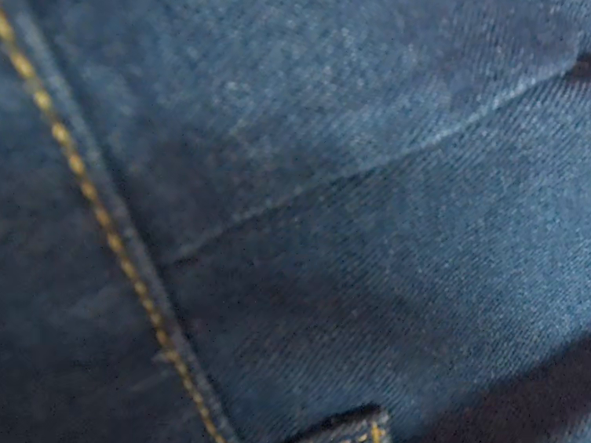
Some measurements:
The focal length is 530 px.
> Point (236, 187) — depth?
approximately 0.093 m
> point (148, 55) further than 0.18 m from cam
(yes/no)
no
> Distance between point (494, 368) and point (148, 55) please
approximately 0.090 m
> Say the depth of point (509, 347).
approximately 0.116 m
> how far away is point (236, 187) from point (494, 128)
approximately 0.049 m
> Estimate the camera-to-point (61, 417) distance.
approximately 0.098 m
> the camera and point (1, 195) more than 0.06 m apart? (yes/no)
yes
